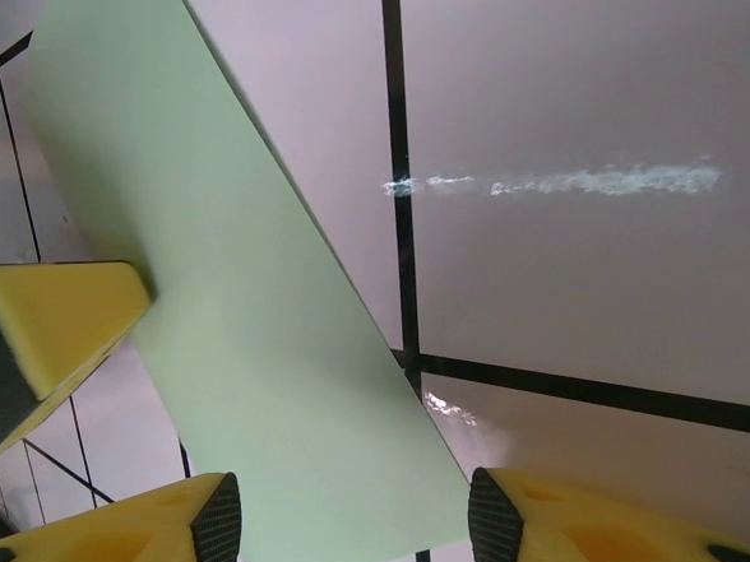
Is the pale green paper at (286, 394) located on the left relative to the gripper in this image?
yes
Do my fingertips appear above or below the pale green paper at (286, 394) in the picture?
Below.
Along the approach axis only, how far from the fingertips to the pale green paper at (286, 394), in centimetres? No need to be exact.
Approx. 4 centimetres.
